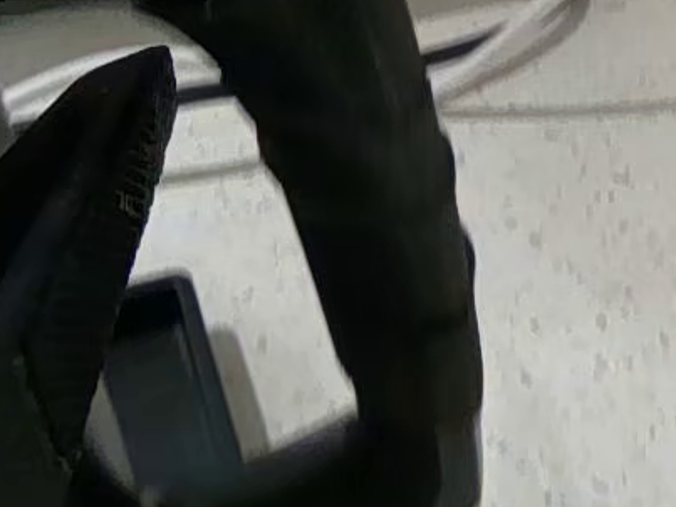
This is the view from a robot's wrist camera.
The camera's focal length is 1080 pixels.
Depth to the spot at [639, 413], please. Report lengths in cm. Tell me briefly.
The range from the camera to the spot at [639, 413] is 28.4 cm.
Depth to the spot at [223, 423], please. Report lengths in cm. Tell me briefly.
The range from the camera to the spot at [223, 423] is 26.8 cm.
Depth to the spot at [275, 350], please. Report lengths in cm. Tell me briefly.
The range from the camera to the spot at [275, 350] is 30.2 cm.
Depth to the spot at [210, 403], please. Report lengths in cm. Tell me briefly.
The range from the camera to the spot at [210, 403] is 27.1 cm.
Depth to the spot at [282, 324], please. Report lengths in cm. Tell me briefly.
The range from the camera to the spot at [282, 324] is 30.8 cm.
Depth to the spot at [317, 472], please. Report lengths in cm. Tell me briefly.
The range from the camera to the spot at [317, 472] is 18.2 cm.
